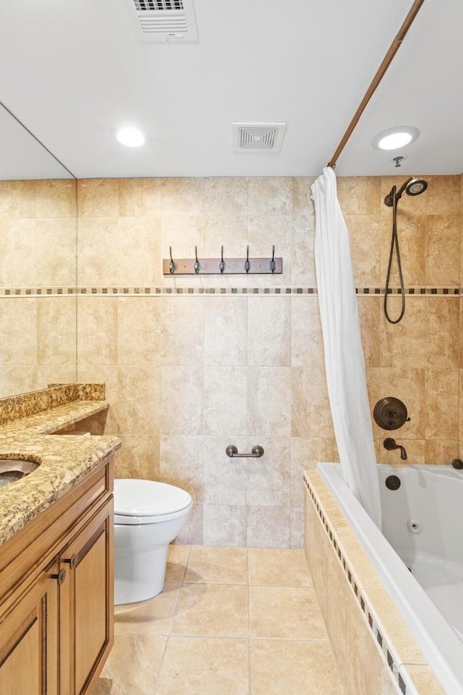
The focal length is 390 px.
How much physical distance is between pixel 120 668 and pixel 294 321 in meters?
1.77

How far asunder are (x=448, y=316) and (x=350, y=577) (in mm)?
1586

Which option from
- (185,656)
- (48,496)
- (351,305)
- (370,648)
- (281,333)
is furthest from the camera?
(281,333)

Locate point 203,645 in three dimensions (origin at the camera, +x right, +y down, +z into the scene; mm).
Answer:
(-113, 1209, 1599)

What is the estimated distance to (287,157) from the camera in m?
2.04

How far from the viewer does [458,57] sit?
1.34 metres

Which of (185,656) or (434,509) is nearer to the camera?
(185,656)

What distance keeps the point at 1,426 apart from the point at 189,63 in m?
1.63

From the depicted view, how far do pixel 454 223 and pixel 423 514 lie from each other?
166 centimetres

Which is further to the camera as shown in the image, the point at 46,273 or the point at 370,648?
the point at 46,273

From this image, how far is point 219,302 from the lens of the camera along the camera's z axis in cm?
230

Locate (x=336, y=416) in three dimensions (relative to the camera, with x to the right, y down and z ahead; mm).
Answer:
(523, 342, 1924)

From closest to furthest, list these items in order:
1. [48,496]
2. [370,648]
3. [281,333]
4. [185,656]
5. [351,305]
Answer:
[48,496], [370,648], [185,656], [351,305], [281,333]

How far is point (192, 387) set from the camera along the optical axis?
7.60 ft

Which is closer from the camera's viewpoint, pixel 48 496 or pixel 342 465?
pixel 48 496

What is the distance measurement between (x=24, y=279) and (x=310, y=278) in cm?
154

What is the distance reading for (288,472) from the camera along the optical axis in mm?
2306

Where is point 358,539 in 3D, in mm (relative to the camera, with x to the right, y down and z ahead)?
(478, 720, 1471)

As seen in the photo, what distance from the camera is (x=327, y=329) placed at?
2.03 metres

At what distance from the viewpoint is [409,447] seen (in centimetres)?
229

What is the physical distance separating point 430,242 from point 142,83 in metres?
1.74

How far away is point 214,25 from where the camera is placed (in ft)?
3.96

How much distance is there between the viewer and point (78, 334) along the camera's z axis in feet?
7.72
